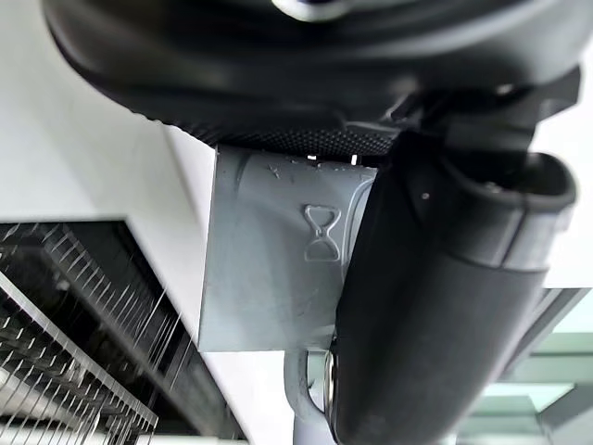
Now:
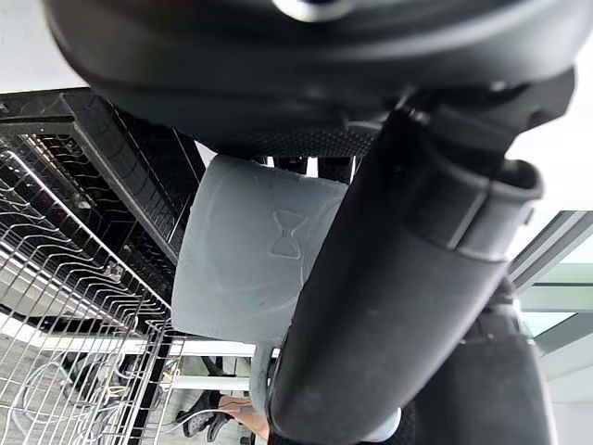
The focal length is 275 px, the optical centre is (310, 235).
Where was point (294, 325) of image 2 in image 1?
on the gripper
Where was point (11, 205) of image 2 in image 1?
out of view
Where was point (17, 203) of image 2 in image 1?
out of view
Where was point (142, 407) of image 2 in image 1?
out of view
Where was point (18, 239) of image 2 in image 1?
out of view
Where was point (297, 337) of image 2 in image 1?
on the gripper
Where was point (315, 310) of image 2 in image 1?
on the gripper
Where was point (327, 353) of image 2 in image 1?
on the gripper
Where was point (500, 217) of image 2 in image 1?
moved
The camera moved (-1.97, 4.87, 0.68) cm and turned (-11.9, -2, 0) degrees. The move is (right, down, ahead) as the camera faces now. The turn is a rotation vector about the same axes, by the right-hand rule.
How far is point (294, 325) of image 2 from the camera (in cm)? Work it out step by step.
In image 1: it moves with the camera, so can't triangulate
Depth ≈ 7.5 cm
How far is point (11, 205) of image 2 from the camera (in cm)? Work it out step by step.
In image 1: out of view, so can't triangulate
Depth ≈ 30.7 cm
